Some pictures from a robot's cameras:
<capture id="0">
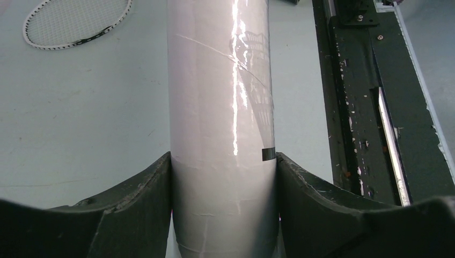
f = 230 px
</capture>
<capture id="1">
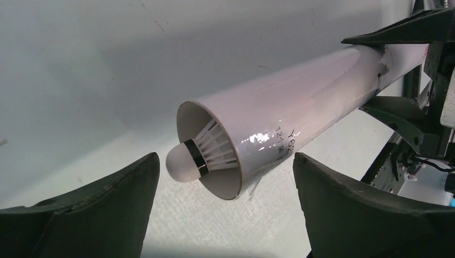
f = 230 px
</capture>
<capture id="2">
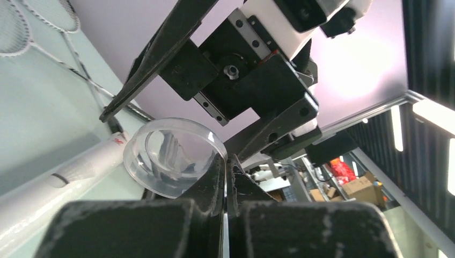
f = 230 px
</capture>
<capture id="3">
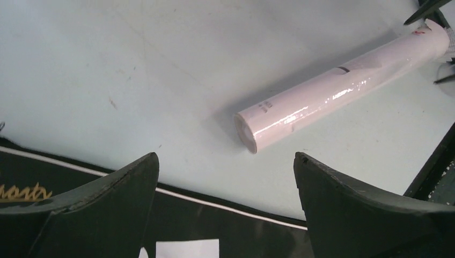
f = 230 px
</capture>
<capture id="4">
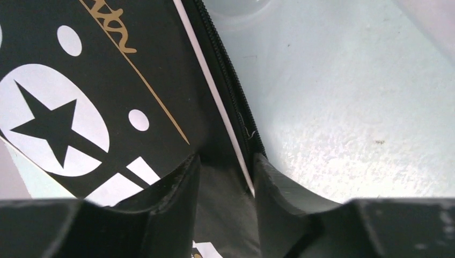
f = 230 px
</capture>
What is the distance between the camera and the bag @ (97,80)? around 0.149 metres
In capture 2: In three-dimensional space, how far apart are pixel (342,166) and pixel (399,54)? around 4.284 metres
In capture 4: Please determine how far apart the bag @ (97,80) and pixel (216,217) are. around 0.127 metres
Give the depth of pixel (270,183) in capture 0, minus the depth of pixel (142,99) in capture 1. -0.053 metres
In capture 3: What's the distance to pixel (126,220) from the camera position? around 0.102 metres
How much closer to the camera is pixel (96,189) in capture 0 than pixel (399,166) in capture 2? 3.669 metres
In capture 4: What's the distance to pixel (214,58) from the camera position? around 0.121 metres
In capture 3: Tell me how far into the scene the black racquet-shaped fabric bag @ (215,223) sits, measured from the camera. around 0.314 metres
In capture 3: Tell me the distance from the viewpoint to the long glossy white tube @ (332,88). around 0.343 metres
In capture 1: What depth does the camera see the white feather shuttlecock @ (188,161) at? around 0.134 metres
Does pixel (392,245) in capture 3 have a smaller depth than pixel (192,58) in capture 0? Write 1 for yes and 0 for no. 1
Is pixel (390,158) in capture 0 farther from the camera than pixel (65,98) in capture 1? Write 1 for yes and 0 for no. 1
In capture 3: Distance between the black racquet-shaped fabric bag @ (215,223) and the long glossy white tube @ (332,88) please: around 0.258 metres
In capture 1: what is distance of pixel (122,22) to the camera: around 0.155 metres
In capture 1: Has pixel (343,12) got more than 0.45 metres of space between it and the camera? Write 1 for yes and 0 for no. 0
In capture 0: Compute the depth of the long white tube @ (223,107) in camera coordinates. around 0.108 metres
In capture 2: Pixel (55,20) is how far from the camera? around 0.564 metres
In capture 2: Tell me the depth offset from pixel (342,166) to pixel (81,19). around -3.955 metres
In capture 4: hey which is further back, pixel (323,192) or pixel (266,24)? pixel (323,192)
